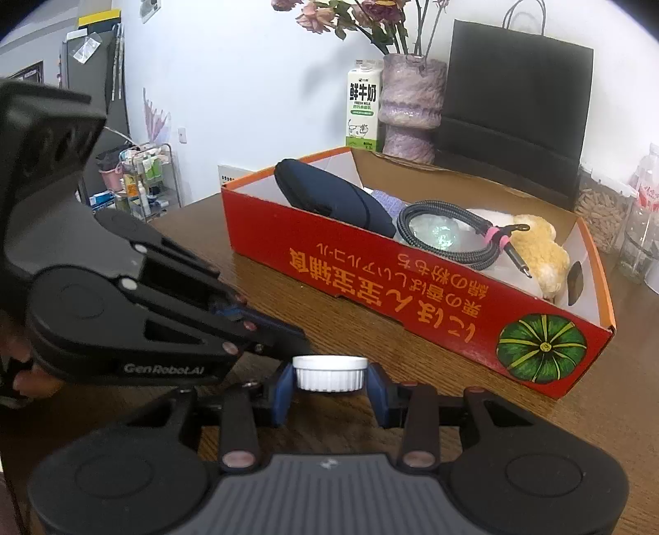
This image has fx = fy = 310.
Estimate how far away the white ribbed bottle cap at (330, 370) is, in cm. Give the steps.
Actual span ≈ 1.8 cm
Opposite edges: (330, 355), (330, 392)
Apparent span = 392 - 355 = 37 px
Depth = focal length * actual span / apparent span = 310 * 1.8 / 37 = 15.1 cm
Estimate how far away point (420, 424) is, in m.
0.071
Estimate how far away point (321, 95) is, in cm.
70.9
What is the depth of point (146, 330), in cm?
9.9
